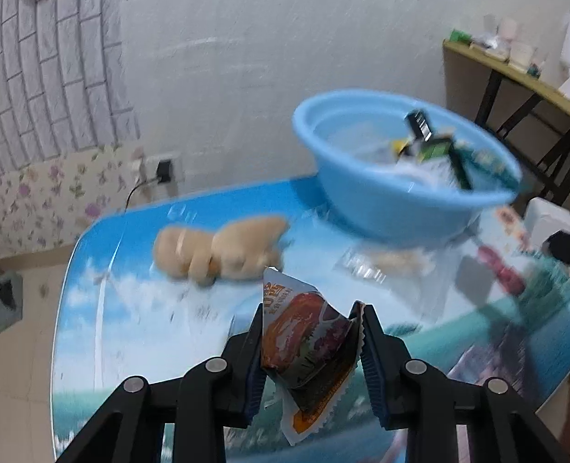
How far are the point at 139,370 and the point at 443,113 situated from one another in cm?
45.6

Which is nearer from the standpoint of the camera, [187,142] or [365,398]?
[365,398]

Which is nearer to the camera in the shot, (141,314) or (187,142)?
(141,314)

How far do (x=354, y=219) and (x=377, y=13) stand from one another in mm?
654

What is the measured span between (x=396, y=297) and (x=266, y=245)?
0.119 meters

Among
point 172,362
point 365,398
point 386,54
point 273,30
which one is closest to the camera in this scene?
point 365,398

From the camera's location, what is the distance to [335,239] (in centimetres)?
27.5

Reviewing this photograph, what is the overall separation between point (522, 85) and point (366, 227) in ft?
2.764

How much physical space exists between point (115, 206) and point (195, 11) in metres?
0.645

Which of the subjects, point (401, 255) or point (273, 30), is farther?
point (273, 30)

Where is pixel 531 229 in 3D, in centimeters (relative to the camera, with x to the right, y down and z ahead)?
(15.4, -0.2, 12.7)

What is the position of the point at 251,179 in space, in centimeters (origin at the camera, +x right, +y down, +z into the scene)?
(-10.7, -16.4, 87.5)

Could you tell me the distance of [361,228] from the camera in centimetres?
27.4

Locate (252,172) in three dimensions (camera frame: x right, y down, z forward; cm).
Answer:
(-10.1, -18.3, 85.5)

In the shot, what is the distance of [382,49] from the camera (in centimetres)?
62.8

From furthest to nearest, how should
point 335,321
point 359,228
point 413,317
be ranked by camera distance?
1. point 359,228
2. point 413,317
3. point 335,321

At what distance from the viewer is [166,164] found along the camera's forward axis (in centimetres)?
75.0

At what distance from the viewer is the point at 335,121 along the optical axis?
0.336 metres

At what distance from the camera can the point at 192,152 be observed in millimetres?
766

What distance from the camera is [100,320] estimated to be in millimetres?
205

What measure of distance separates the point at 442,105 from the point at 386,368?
0.975 m

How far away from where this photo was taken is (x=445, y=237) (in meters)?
0.247

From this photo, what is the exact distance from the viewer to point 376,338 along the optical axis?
0.290 ft
